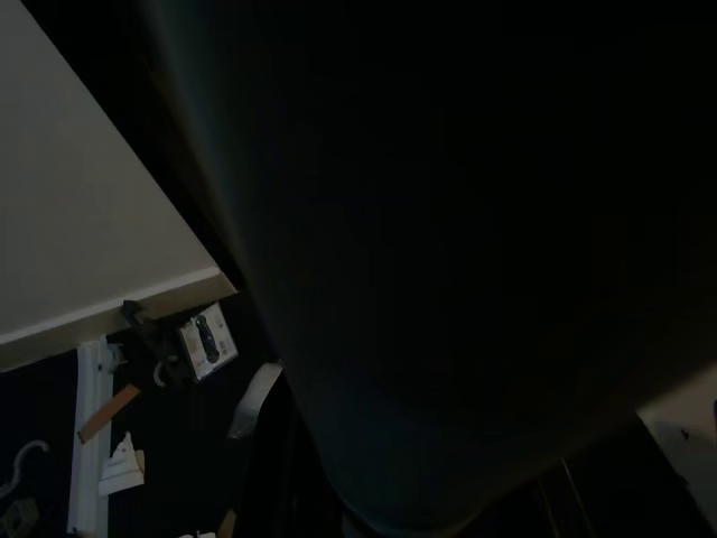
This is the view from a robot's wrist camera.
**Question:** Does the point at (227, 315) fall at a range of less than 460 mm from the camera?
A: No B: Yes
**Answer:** A

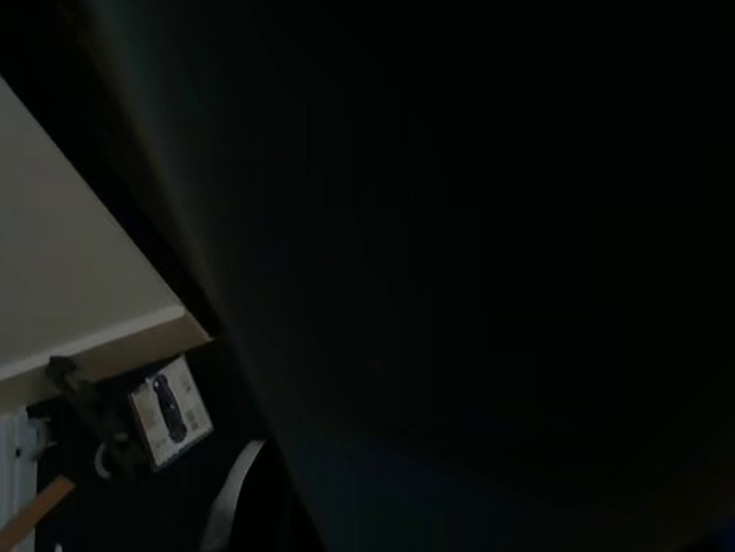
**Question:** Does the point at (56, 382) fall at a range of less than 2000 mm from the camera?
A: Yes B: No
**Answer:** A

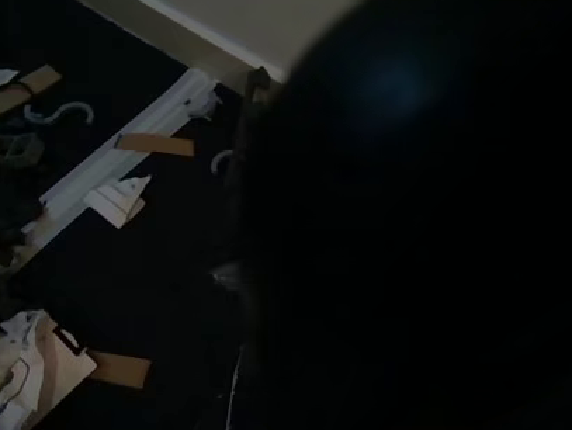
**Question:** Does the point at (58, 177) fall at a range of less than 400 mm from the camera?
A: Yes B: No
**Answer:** B

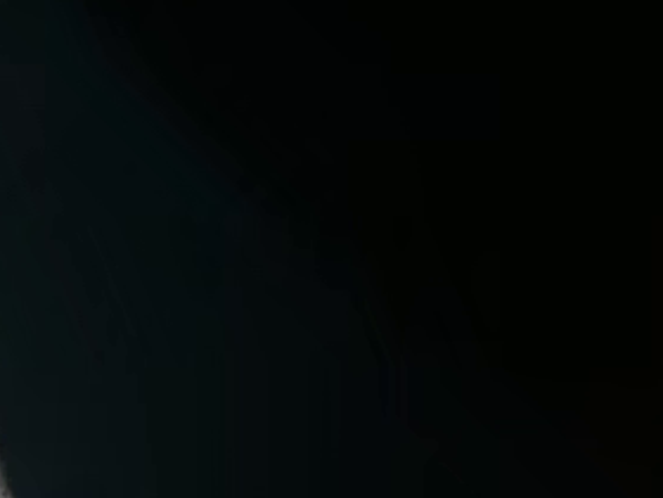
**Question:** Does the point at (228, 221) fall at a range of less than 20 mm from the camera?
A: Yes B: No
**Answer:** B

